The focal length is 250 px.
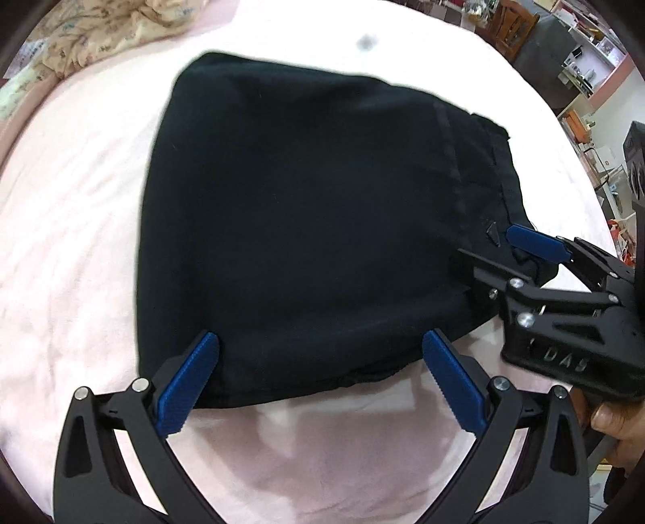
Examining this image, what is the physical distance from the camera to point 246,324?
12.0 cm

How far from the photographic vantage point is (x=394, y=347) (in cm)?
12.5

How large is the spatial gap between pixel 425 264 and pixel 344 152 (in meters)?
0.09

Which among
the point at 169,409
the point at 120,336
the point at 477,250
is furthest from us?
the point at 477,250

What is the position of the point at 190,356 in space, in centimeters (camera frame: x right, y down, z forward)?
(-5.3, 3.7, 8.6)

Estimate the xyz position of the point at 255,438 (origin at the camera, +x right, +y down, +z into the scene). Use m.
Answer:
(-0.041, 0.107, 0.122)

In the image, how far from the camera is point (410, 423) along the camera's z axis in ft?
0.47

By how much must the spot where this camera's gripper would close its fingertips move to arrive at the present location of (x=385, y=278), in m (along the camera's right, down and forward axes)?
(0.036, -0.027, 0.008)

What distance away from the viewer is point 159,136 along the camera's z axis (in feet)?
0.39

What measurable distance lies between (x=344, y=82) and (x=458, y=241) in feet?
0.47

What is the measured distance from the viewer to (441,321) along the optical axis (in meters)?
0.13

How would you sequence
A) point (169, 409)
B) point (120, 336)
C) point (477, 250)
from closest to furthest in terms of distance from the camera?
point (169, 409) → point (120, 336) → point (477, 250)

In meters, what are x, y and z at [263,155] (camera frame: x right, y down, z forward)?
(-0.035, -0.064, 0.133)

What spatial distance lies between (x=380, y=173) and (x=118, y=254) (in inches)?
7.76

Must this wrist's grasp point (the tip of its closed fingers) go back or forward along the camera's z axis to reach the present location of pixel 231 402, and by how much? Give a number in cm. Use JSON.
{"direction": "back", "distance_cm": 2.0}

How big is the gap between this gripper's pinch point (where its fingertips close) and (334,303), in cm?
1.6

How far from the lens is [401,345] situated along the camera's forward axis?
12.6 centimetres

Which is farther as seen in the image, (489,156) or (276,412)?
(489,156)

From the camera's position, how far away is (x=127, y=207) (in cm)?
15.2

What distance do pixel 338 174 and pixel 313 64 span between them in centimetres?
24.2

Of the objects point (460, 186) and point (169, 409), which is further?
point (460, 186)

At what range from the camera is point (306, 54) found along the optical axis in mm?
261

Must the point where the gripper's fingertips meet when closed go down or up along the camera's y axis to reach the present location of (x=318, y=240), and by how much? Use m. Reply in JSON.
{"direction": "up", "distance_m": 0.048}

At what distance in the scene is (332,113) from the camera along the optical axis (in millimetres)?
147

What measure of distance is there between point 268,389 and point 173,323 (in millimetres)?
59

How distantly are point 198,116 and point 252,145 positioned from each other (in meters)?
0.04

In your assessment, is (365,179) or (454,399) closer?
(454,399)
